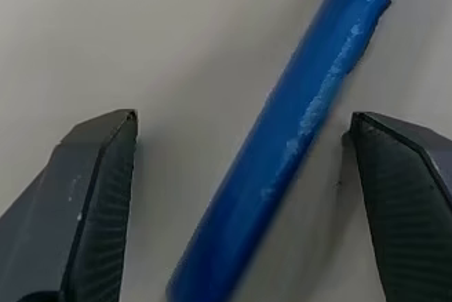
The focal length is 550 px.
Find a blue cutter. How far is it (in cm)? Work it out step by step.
Pixel: (320, 71)
Edges: (293, 55), (341, 80)
Size in pixels = √((341 - 293)² + (80 - 55)²) = 54 px
Actual size ≈ 1.1 cm
Distance from the camera = focal length · actual size / size in pixels = 550 · 1.1 / 54 = 11.2 cm
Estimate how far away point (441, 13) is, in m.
0.119
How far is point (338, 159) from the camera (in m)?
0.105
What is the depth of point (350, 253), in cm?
9.7
